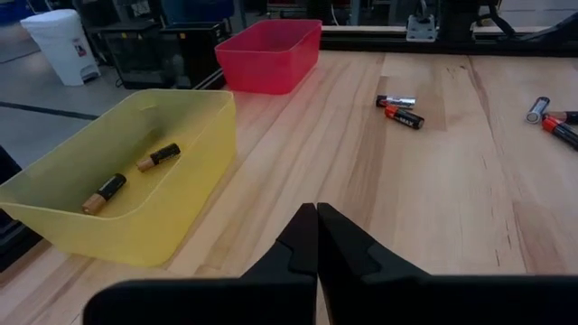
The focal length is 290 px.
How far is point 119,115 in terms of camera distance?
1.018ft

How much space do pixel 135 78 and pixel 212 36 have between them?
0.99 metres

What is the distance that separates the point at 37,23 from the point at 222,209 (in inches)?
133.50

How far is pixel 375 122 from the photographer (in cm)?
36.6

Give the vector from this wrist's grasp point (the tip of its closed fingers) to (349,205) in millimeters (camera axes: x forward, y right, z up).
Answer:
(152, 42, -17)

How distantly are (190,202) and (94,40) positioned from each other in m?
3.58

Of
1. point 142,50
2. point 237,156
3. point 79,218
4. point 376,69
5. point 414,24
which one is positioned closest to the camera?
point 79,218

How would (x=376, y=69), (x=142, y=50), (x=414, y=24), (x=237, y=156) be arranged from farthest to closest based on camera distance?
1. (x=142, y=50)
2. (x=414, y=24)
3. (x=376, y=69)
4. (x=237, y=156)

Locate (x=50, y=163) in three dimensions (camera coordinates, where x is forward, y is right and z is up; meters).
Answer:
(0.248, -0.206, 0.001)

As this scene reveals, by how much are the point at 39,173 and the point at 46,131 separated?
254.7 centimetres

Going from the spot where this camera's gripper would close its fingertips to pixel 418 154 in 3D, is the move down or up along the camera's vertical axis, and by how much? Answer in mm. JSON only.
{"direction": "up", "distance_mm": 30}

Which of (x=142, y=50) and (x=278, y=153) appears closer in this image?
(x=278, y=153)

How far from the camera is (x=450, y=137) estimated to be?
32.9 centimetres

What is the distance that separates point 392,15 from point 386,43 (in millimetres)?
2451

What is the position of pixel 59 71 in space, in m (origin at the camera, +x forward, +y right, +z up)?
(2.826, -2.262, 0.912)

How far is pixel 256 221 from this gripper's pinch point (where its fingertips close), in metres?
0.15

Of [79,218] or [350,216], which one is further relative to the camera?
[350,216]

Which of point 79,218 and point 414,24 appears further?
point 414,24

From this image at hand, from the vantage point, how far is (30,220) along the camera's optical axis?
8.29 inches

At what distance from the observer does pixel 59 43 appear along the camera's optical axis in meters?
2.65

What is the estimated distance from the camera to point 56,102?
8.526ft

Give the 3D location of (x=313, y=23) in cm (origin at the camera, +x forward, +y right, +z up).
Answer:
(52.5, 4.1, 25.4)

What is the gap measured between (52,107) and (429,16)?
304.5cm

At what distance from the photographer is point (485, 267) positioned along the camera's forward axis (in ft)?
0.67

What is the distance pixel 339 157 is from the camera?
0.32 metres

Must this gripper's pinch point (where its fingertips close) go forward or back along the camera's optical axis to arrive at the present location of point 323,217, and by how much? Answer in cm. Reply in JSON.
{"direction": "back", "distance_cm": 2.0}

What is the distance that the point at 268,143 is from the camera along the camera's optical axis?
34.9 centimetres
